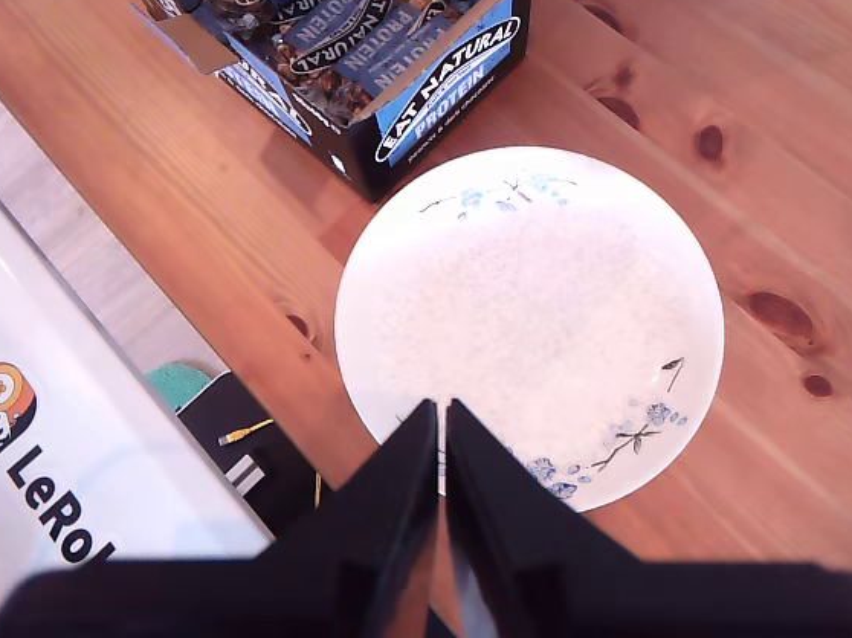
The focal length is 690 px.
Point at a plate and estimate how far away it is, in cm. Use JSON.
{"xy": [526, 289], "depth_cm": 38.4}
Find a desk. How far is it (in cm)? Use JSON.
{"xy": [787, 104], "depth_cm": 42.4}
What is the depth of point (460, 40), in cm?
36.1
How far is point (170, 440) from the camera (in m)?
0.368
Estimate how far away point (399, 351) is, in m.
0.375
